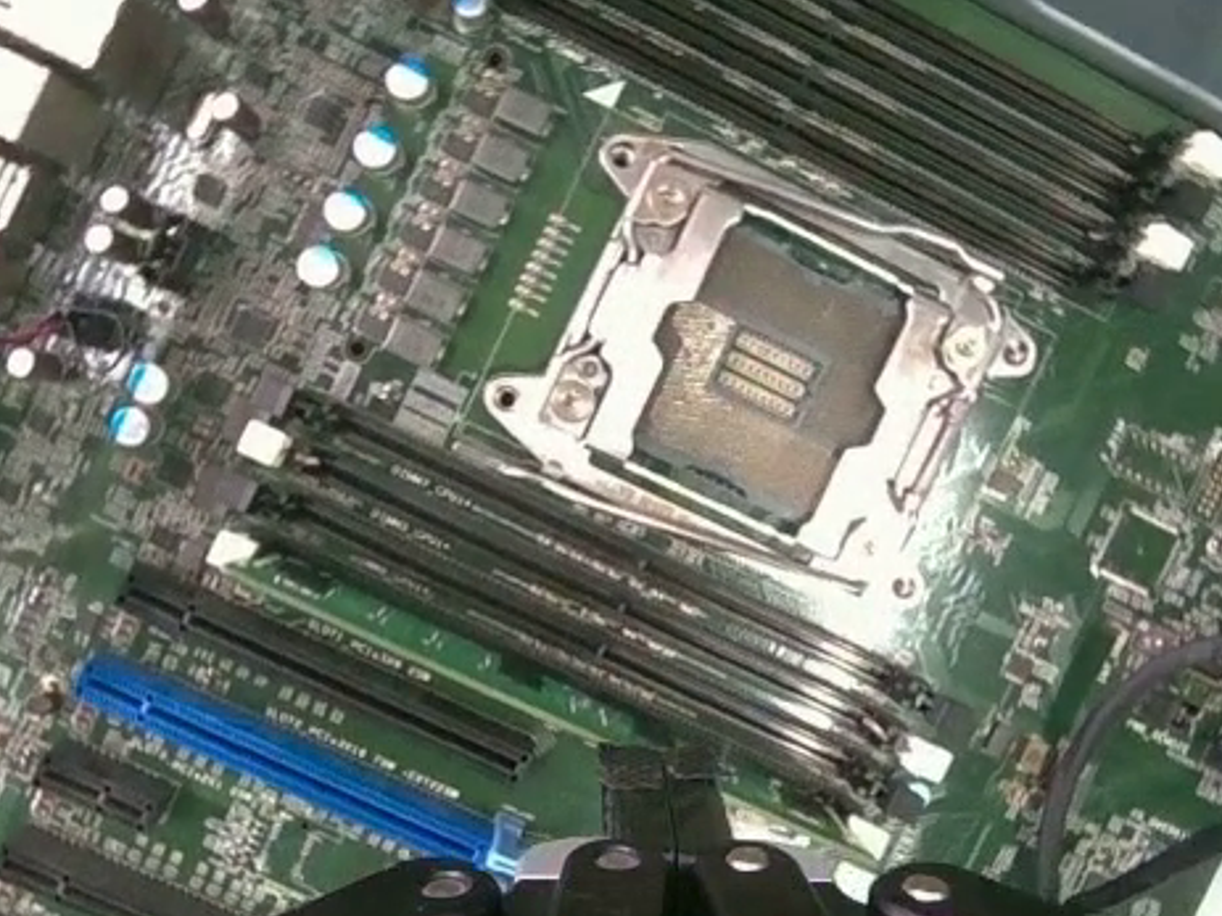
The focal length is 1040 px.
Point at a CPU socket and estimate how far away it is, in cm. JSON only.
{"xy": [758, 384], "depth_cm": 22.1}
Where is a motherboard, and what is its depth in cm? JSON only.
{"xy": [624, 323], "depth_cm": 21.1}
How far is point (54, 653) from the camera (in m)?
0.216
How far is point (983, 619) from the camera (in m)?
0.227
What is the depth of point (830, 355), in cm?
21.9
